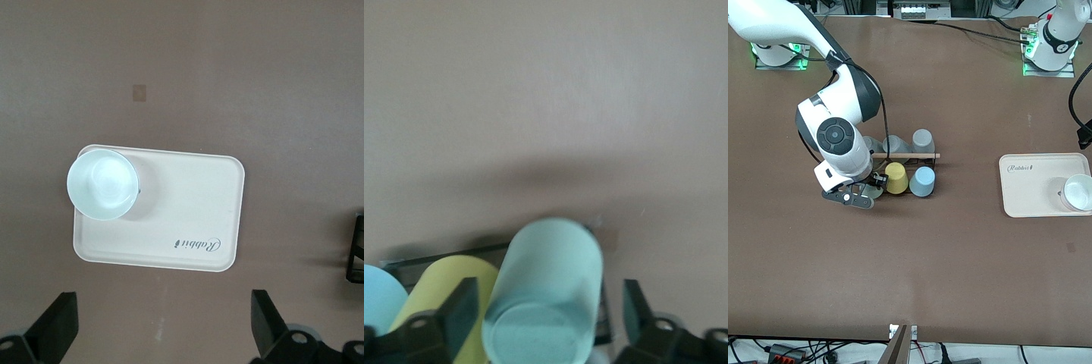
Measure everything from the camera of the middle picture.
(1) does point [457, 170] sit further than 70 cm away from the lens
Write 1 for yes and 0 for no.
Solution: 0
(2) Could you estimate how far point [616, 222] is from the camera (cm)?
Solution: 29.3 cm
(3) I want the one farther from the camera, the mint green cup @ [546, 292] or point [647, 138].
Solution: point [647, 138]
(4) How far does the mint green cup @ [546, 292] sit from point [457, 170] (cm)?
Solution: 18.4 cm
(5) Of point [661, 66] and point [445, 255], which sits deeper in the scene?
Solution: point [445, 255]
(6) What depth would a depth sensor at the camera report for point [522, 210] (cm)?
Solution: 29.9 cm
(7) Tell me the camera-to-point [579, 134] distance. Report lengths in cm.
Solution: 28.2 cm
